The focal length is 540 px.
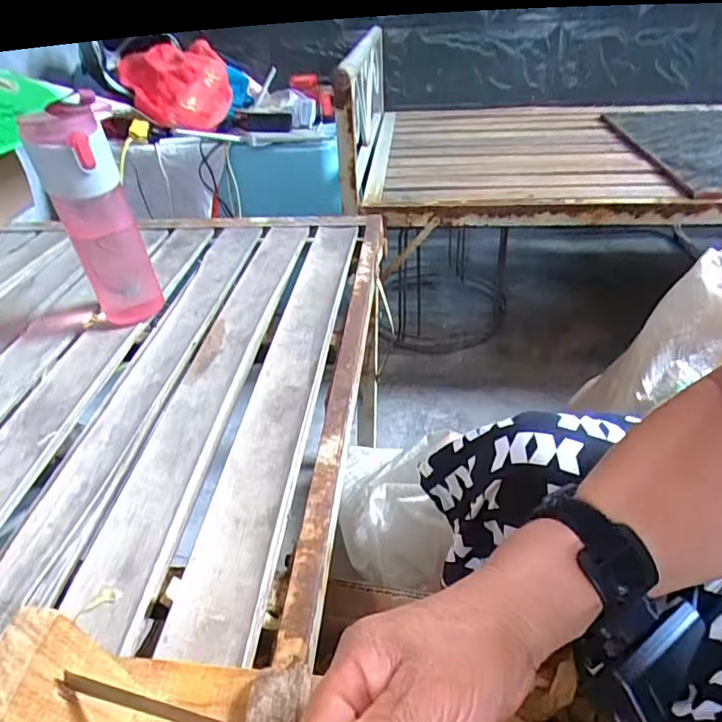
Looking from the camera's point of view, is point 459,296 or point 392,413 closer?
point 392,413

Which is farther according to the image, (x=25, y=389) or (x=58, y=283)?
(x=58, y=283)

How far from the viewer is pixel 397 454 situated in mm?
871

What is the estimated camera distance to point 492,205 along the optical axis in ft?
3.19

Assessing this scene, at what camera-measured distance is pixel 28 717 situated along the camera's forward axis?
8.26 inches

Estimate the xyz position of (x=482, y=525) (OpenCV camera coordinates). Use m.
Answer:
(0.088, 0.119, 0.390)

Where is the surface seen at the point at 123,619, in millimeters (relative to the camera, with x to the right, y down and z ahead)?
(-150, 164, 342)

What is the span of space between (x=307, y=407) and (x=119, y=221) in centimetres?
27.8

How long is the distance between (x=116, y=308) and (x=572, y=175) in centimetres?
87.1

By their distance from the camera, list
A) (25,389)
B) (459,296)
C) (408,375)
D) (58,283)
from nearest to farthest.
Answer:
(25,389) → (58,283) → (408,375) → (459,296)

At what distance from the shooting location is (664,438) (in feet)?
0.98

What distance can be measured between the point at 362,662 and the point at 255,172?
3.839 feet

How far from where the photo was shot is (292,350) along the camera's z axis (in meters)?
0.56

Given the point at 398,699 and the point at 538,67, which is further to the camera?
the point at 538,67

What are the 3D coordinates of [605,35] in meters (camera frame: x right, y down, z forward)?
(0.721, -0.960, 1.592)

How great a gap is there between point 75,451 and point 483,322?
1.00 m

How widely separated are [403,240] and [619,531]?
80.5 cm

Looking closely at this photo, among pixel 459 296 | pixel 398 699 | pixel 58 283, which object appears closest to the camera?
pixel 398 699

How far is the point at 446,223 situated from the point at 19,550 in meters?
0.81

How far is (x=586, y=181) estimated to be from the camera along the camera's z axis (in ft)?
3.38

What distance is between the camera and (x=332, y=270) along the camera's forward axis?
69.1 cm

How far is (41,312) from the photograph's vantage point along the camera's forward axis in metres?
0.66

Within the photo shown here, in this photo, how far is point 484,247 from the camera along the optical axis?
5.235 feet
